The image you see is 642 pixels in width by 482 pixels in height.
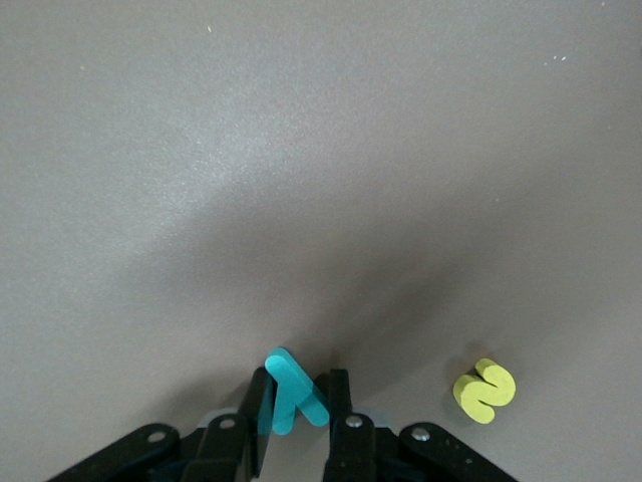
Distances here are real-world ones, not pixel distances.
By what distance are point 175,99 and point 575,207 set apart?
169mm

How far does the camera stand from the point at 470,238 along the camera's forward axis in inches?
6.35

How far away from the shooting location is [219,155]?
148 millimetres

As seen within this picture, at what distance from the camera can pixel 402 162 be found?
6.13 inches

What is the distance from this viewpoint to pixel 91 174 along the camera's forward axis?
5.64 inches

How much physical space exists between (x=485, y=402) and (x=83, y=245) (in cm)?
17.3

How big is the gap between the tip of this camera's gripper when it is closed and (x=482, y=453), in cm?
8.5

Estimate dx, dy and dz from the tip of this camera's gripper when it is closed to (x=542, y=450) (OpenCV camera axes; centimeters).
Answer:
(10.8, 3.0, 0.8)

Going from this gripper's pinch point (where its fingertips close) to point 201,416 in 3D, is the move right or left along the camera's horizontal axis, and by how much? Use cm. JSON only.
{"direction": "left", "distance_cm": 3.9}

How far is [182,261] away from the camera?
14.9 centimetres

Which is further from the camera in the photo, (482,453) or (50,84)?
(482,453)

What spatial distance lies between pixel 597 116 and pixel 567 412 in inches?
5.10

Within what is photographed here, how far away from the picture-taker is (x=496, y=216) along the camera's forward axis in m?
0.16

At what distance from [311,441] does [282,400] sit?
0.03m

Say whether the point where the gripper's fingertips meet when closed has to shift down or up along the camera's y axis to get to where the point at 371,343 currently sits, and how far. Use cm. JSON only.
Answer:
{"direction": "up", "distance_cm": 2.2}

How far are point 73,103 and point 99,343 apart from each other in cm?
9.0

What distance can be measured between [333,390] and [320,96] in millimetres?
111

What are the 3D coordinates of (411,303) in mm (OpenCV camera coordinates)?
(36, 24, 161)

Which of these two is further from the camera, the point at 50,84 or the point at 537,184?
the point at 537,184

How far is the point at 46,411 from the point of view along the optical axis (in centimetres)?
14.8

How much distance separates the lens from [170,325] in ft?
0.49

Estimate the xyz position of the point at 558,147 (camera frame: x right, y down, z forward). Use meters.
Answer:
(0.099, -0.041, 0.162)

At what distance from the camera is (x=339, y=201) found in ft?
0.51

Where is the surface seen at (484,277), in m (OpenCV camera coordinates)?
(0.067, 0.014, 0.163)

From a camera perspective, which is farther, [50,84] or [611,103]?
[611,103]
